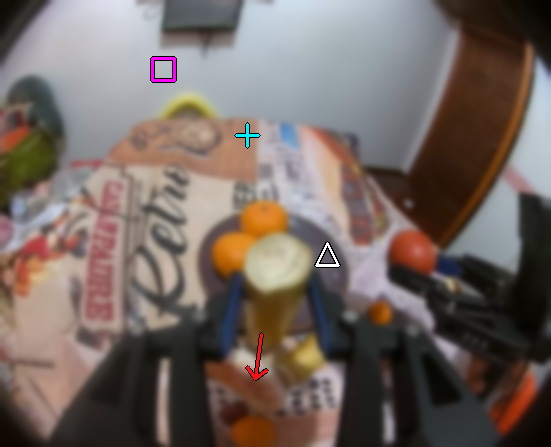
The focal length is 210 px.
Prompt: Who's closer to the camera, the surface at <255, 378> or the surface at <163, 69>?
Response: surface at <255, 378>

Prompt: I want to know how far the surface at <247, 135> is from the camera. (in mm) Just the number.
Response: 513

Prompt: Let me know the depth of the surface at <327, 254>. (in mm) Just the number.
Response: 294

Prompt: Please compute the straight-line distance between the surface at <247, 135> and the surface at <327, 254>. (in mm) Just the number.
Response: 379

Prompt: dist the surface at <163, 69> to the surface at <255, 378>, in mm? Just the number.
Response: 1313

